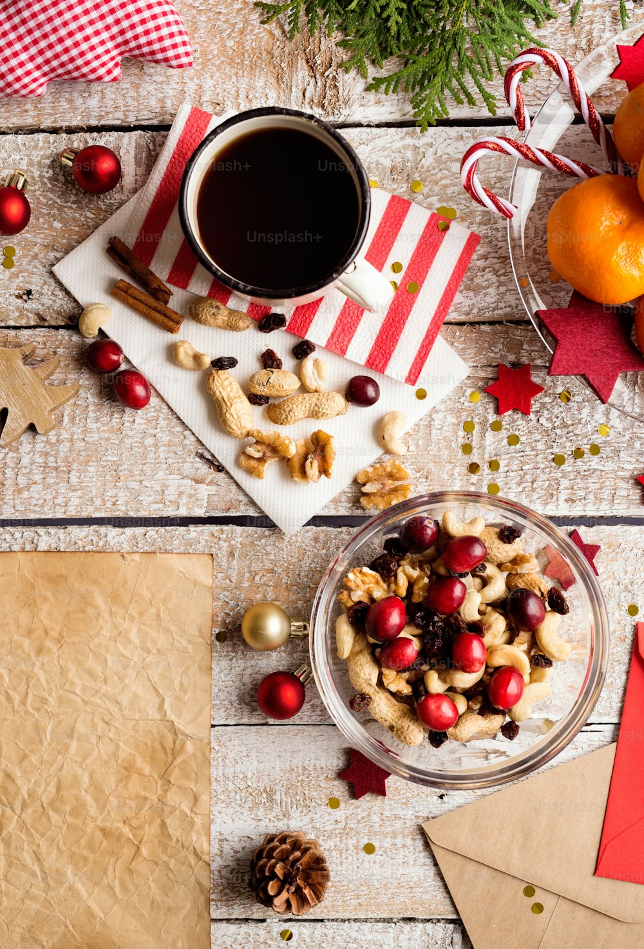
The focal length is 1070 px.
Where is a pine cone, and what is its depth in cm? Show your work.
Position in the image: (289, 873)
Edges: (276, 833), (301, 915)
Span in the image = √((301 − 276)² + (915 − 833)²) = 86 px
Physical span ≈ 4.2 cm
Distance = focal length × physical span / span in the image = 1070 × 4.2 / 86 = 52.3 cm
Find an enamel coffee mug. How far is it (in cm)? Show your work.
Position in the image: (262, 202)
Edges: (205, 138), (382, 308)
Span in the image = √((382 − 205)² + (308 − 138)²) = 245 px
Physical span ≈ 11.3 cm
Distance = focal length × physical span / span in the image = 1070 × 11.3 / 245 = 49.4 cm
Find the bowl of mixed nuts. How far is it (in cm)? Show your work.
Position in the image: (459, 640)
Edges: (313, 608), (604, 671)
Span in the image = √((604 − 313)² + (671 − 608)²) = 298 px
Physical span ≈ 14.1 cm
Distance = focal length × physical span / span in the image = 1070 × 14.1 / 298 = 50.6 cm
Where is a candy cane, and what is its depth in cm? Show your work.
Position in the image: (514, 153)
Edges: (461, 174), (605, 172)
Span in the image = √((605 − 461)² + (174 − 172)²) = 144 px
Physical span ≈ 6.7 cm
Distance = focal length × physical span / span in the image = 1070 × 6.7 / 144 = 49.8 cm
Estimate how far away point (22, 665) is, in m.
0.53
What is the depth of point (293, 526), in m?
0.54
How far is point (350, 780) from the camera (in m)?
0.54
